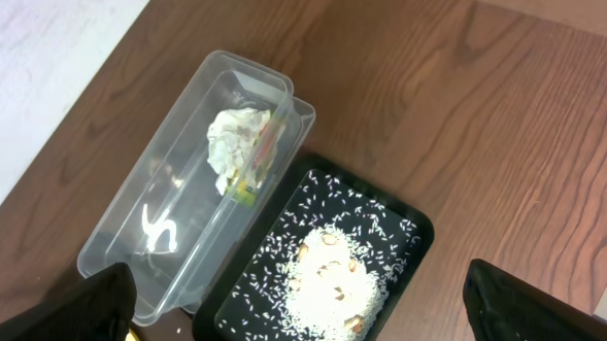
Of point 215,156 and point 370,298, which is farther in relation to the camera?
point 215,156

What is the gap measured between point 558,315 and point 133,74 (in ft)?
2.174

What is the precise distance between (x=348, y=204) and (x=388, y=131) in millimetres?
112

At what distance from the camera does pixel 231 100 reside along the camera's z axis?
18.82 inches

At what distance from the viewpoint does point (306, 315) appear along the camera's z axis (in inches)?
16.00

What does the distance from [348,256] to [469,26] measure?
0.354 m

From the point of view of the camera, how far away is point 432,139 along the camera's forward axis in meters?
0.433

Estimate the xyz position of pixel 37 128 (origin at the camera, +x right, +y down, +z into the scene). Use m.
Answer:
(-0.471, -0.075, 0.571)

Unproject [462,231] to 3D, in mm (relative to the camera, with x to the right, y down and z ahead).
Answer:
(185, 71, 396)

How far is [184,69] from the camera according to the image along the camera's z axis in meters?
0.563

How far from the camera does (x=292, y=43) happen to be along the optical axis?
0.526 m

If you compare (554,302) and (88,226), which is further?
(88,226)

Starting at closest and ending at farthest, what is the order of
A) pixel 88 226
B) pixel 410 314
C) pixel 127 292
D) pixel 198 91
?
pixel 127 292
pixel 410 314
pixel 198 91
pixel 88 226

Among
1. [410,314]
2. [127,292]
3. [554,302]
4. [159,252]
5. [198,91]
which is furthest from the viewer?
[159,252]

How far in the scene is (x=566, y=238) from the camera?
1.214 ft

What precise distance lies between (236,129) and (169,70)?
213 millimetres

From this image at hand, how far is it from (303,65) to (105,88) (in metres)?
0.372

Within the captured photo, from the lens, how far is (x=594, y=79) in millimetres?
408

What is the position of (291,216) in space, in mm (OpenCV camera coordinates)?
(-17, 62, 445)

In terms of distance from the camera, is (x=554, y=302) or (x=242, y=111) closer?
(x=554, y=302)

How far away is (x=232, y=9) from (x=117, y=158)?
32.0 centimetres

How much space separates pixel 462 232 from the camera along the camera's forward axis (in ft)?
1.297

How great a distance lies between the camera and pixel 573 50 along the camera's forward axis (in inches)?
16.66
